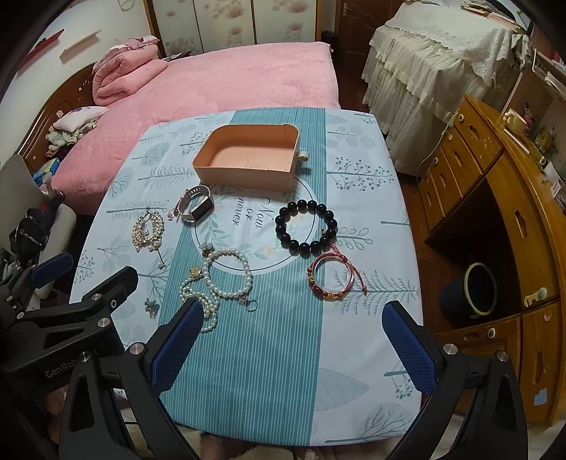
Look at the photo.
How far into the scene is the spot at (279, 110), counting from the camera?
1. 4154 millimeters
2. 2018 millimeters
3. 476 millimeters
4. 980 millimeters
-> 3. 476 millimeters
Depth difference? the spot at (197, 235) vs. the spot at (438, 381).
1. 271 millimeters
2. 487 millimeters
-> 1. 271 millimeters
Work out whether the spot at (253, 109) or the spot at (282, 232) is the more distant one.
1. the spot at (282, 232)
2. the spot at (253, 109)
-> 2. the spot at (253, 109)
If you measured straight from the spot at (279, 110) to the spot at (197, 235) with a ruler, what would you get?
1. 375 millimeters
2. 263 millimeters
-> 1. 375 millimeters
